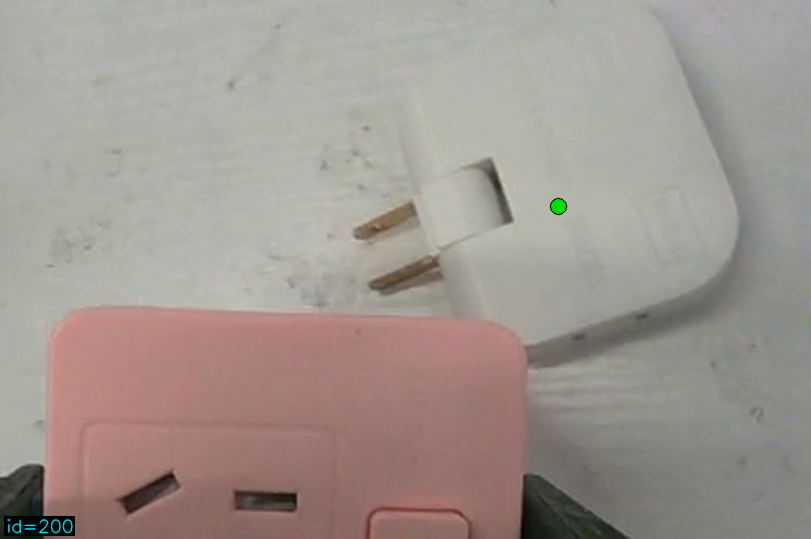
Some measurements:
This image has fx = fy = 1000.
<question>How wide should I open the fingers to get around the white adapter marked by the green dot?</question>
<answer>75 mm</answer>
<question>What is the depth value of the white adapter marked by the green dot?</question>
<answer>195 mm</answer>
